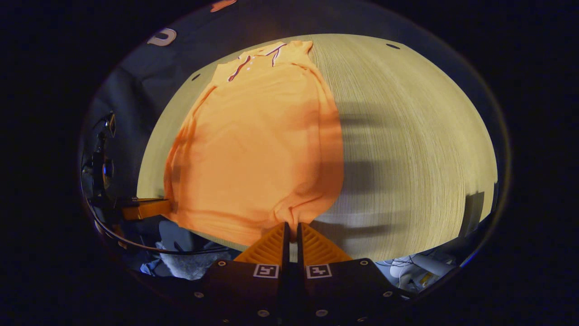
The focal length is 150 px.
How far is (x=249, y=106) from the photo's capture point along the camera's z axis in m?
0.21

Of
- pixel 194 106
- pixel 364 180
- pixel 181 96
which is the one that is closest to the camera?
pixel 364 180

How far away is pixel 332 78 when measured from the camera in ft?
0.62

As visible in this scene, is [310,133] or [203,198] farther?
[203,198]

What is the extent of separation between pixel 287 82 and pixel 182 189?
279 mm

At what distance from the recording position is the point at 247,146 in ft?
0.61

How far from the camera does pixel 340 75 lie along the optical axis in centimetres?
18.8

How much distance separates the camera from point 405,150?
12.8 centimetres

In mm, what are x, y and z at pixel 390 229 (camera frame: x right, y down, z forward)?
(102, 72, 111)

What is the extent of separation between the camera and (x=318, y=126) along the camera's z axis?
0.16 metres

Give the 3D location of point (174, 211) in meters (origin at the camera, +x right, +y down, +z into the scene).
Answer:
(-0.225, 0.097, 0.203)

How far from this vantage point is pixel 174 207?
0.21 metres

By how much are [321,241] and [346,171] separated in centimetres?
8.2

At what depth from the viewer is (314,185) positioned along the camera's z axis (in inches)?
5.71

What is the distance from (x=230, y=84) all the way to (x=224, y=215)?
301 mm

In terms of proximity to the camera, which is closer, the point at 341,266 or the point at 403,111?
the point at 341,266

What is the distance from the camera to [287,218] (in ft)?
0.46

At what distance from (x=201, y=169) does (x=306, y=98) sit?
202 millimetres

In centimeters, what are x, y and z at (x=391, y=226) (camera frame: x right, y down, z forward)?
(10.3, 6.8, 11.2)

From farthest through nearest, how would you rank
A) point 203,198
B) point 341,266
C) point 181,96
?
point 181,96
point 203,198
point 341,266

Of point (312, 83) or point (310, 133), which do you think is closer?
point (310, 133)

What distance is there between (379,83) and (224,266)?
12.00 inches

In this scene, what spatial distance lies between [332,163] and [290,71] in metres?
0.21
